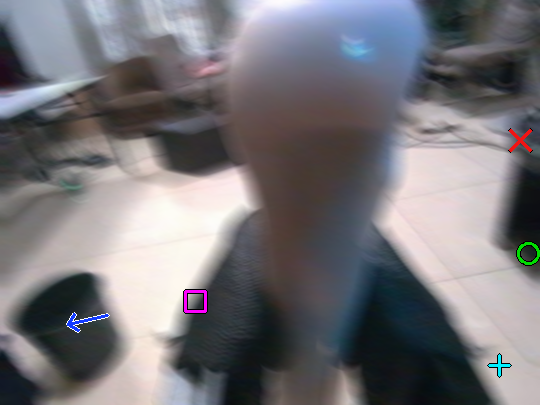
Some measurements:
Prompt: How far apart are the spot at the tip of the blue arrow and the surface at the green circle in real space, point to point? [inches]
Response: 52

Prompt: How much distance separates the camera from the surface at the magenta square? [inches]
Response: 3

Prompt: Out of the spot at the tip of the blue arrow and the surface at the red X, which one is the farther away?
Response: surface at the red X

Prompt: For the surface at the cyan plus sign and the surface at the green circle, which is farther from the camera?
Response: surface at the green circle

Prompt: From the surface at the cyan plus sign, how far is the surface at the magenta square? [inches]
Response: 41

